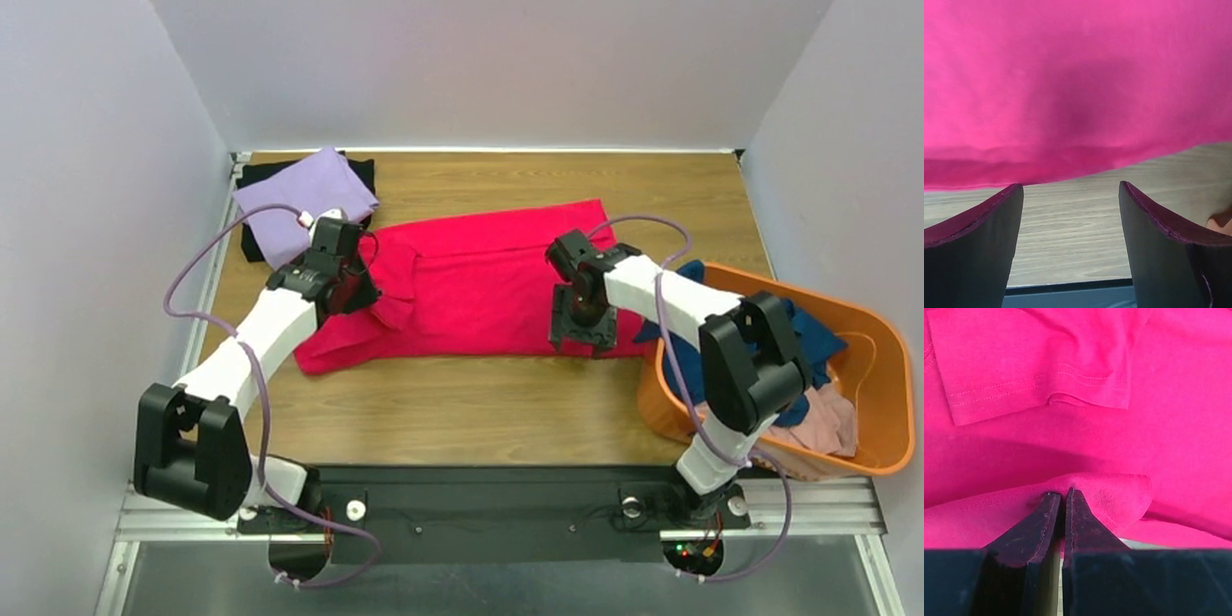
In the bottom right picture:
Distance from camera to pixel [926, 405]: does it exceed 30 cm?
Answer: no
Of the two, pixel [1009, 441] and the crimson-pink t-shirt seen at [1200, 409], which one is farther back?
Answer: the crimson-pink t-shirt seen at [1200, 409]
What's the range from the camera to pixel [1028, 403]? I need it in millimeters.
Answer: about 229 mm
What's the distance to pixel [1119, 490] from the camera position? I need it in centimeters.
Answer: about 17.3 cm
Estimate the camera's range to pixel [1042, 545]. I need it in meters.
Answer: about 0.081 m
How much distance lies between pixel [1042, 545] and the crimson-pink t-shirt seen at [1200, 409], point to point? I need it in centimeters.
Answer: about 24.5 cm
